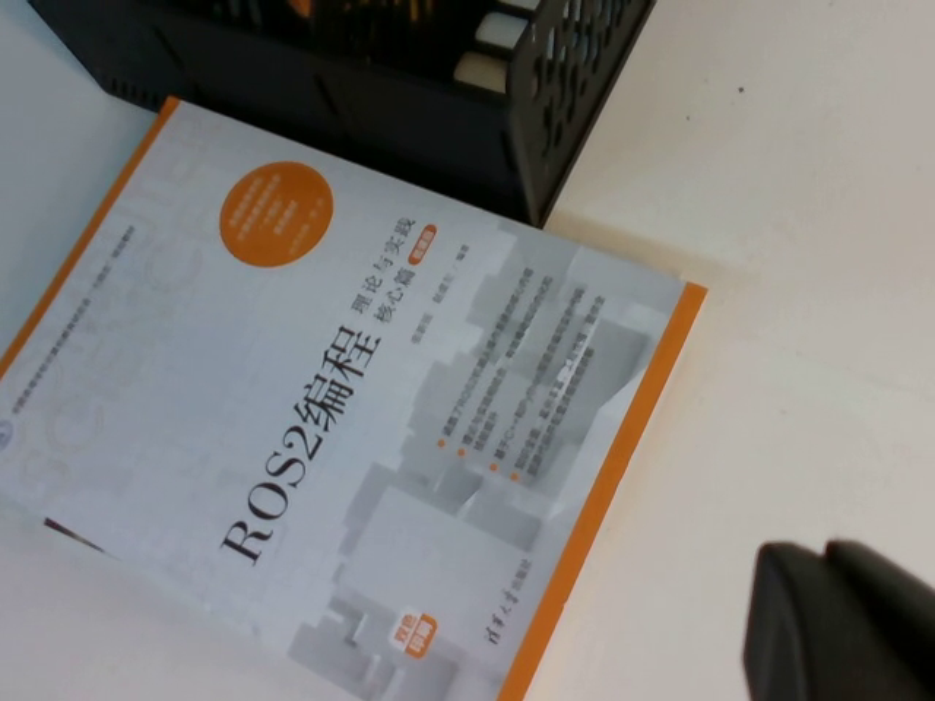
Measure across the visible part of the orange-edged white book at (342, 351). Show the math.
Real span ≈ 18.9 cm
Edge pixels: (223, 616), (416, 188)
Apparent span = √((416 - 223)² + (616 - 188)²) = 470 px
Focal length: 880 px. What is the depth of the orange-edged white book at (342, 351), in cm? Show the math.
Distance = focal length · real span / apparent span = 880 · 18.9 / 470 = 35.4 cm
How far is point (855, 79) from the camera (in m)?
0.40
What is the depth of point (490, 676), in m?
0.30
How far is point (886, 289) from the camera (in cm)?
35.7
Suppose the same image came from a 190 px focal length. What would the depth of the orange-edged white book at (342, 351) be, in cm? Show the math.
Distance = focal length · real span / apparent span = 190 · 18.9 / 470 = 7.6 cm
